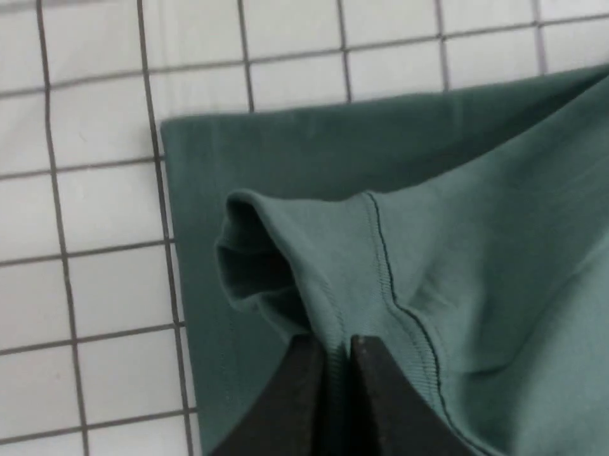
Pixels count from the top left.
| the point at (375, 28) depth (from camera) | 271 mm |
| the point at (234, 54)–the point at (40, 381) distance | 175 mm |
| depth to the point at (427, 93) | 267 mm |
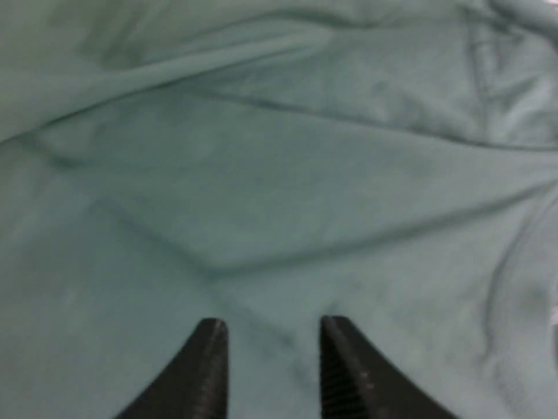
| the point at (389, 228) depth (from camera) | 277 mm |
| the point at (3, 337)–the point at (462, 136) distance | 262 mm |
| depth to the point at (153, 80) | 291 mm |
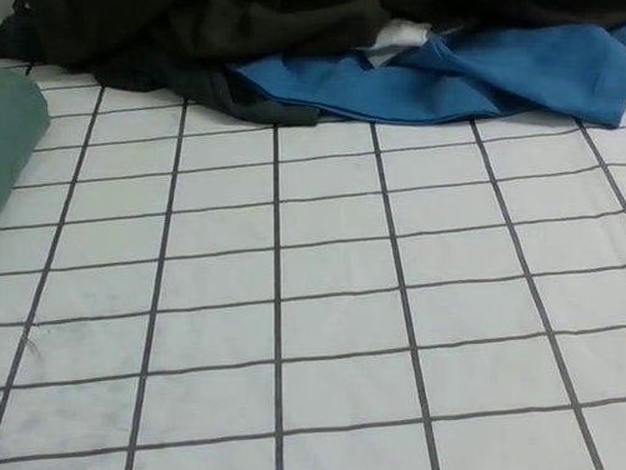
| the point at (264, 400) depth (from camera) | 386 mm |
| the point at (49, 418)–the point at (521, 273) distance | 187 mm |
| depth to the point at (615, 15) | 608 mm |
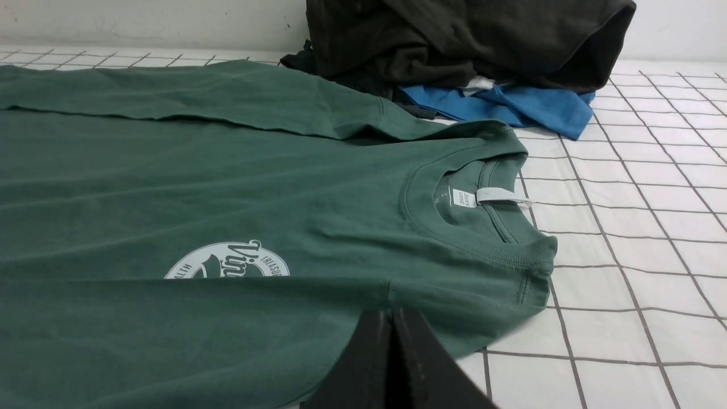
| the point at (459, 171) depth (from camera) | 470 mm |
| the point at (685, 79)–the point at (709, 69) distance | 67 mm |
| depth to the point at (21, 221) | 410 mm |
